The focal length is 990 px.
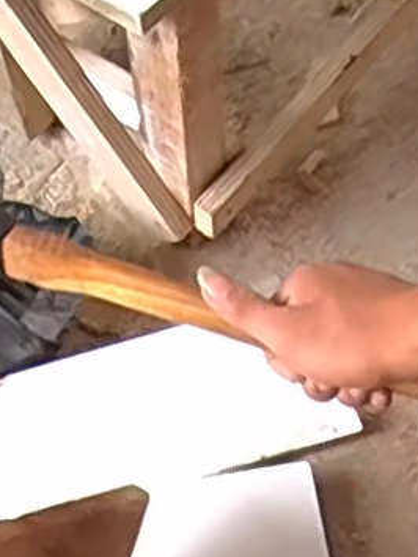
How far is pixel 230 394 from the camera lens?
0.70 meters

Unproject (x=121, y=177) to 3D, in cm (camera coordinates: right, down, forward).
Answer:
(-6.5, -7.5, 73.5)

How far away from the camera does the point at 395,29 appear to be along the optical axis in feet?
2.98

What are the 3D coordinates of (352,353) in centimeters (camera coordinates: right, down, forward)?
(6.9, 3.6, 47.5)

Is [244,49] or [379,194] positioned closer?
[379,194]

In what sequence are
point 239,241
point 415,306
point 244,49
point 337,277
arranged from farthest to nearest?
point 244,49 → point 239,241 → point 337,277 → point 415,306

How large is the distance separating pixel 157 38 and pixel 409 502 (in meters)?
0.35

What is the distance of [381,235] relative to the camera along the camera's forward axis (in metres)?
0.80

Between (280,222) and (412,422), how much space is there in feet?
0.66

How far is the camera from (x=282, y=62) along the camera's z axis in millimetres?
891

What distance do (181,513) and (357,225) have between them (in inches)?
11.24

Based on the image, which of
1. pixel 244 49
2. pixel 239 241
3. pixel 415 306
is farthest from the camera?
pixel 244 49

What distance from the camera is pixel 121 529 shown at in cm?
56.3

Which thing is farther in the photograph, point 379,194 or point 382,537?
point 379,194

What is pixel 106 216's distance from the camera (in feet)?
2.71

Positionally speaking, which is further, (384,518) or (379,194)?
(379,194)

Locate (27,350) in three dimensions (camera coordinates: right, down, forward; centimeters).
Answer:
(-13.2, 5.2, 71.4)

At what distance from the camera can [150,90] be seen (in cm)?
66.3

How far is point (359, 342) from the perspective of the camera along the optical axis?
0.47 metres

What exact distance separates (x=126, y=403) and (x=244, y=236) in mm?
177

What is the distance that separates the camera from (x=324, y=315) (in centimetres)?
48.3

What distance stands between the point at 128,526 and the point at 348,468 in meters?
0.18

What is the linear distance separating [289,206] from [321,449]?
21.9cm
